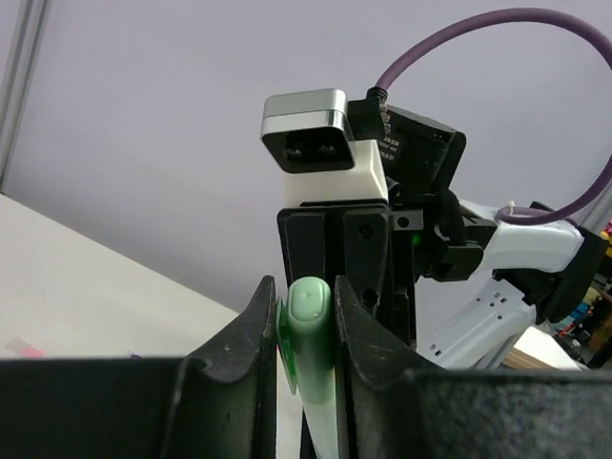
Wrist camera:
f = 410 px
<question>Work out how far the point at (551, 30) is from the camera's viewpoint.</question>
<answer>64.3 centimeters.</answer>
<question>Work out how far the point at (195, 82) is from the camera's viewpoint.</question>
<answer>74.1 centimeters.</answer>
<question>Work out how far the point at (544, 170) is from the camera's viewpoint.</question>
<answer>70.4 centimeters.</answer>
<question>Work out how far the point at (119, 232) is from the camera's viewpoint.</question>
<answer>84.0 centimeters.</answer>
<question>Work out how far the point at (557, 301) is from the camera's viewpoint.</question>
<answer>47.3 centimeters.</answer>
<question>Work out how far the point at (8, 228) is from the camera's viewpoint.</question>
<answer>67.9 centimeters.</answer>
